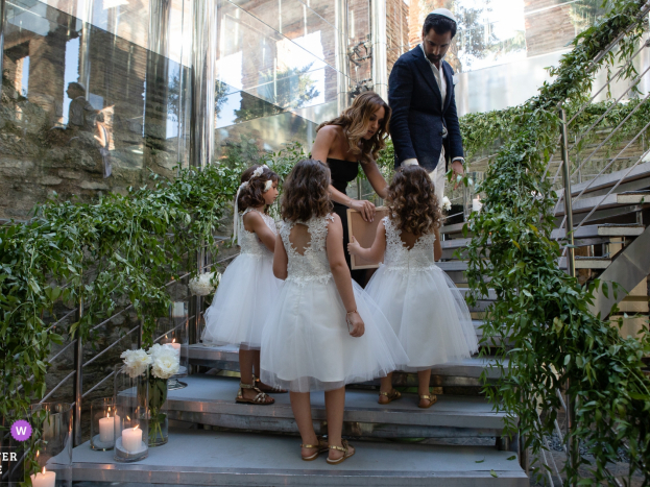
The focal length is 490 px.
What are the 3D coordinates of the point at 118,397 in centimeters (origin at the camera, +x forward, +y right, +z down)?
(266, -112, 83)

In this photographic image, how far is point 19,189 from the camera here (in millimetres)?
3574

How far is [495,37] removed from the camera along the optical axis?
30.3ft

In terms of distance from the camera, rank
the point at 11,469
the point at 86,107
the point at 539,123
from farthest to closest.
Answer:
the point at 86,107 → the point at 539,123 → the point at 11,469

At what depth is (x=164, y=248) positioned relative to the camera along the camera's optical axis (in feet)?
10.8

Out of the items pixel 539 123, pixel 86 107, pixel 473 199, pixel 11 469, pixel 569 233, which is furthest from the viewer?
pixel 473 199

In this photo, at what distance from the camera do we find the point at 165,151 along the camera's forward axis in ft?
15.9

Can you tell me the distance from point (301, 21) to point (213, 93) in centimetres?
336

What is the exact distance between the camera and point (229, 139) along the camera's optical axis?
530 centimetres

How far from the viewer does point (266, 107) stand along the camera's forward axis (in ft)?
19.4

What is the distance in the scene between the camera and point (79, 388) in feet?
9.56

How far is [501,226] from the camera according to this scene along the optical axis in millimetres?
2254

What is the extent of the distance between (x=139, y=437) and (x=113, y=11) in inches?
146

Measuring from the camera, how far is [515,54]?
9.01 metres

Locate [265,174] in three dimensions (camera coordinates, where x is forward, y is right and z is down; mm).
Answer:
(3168, -382, -442)

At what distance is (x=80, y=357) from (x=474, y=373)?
2.38 m

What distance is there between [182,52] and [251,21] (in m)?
1.22

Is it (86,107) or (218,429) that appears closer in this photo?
(218,429)

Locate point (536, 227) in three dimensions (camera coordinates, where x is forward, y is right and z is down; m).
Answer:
(2.23, 0.95, -0.07)

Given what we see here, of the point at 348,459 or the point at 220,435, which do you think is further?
the point at 220,435

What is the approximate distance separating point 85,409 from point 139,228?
2.02 metres

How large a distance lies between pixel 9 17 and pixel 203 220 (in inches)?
81.6

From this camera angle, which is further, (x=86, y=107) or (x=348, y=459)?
(x=86, y=107)
